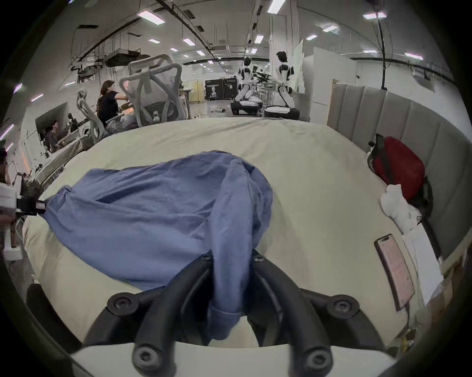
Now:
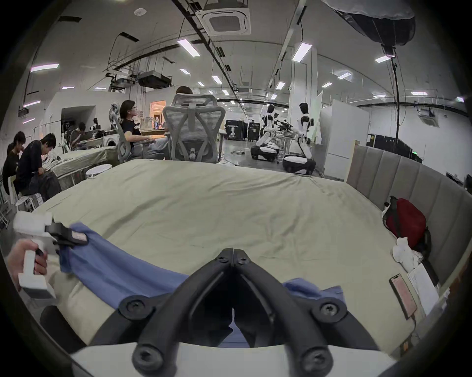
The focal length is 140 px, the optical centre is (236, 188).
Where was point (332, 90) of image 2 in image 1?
[318, 43]
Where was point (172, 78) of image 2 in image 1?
[140, 51]
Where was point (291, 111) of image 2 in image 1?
[272, 64]
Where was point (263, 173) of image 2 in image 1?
[225, 120]
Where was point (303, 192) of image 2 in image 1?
[265, 132]
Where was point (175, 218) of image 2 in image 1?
hidden
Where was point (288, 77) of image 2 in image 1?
[267, 30]
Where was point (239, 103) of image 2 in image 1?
[218, 63]
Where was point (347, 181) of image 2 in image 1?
[327, 124]
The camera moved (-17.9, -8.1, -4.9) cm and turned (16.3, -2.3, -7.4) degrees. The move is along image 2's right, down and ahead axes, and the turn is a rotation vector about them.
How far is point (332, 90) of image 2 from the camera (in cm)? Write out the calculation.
Match in image 1: (318, 43)
Lens distortion: too large to triangulate
Depth by eye ~ 456.8 cm
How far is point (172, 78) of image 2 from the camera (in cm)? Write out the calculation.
Match in image 1: (140, 51)
Lens distortion: too large to triangulate
Depth by eye ~ 505.8 cm
